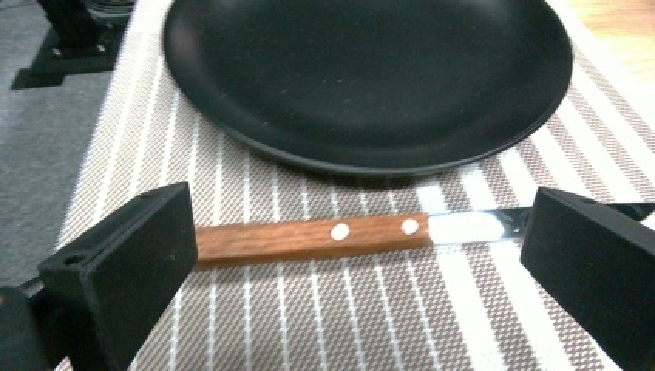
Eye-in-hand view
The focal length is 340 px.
### From where this photo was taken, how far away is the plate @ (x=371, y=70)? In m, please. Leave out the unit.
0.190

### Please report the distance between the lens and the point at (x=334, y=116). In m, please. Leave out the unit.
0.170

### i need the depth for the point at (x=376, y=313)
In m, please. Leave out the unit.
0.125

